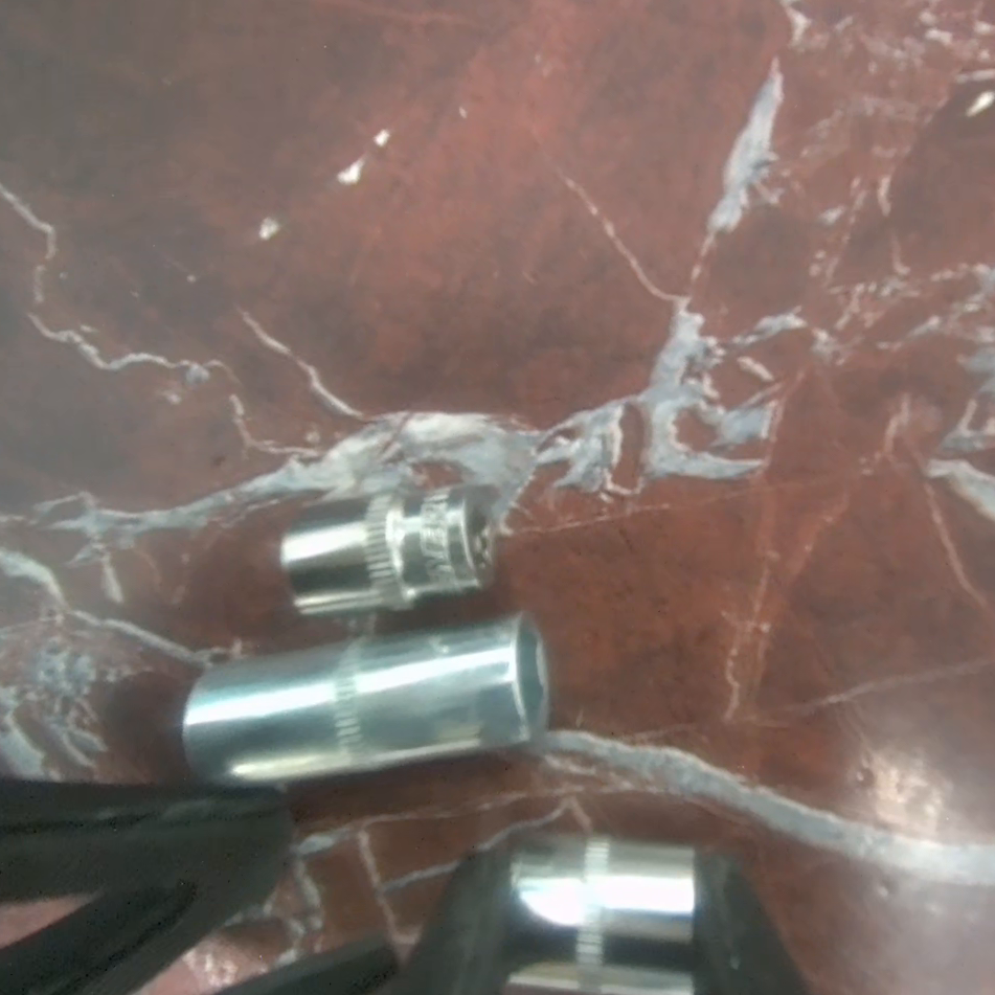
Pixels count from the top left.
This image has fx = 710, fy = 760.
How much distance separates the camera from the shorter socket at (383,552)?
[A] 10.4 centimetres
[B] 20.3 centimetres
A
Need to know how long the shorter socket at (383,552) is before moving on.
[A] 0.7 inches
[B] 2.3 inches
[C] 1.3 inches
C
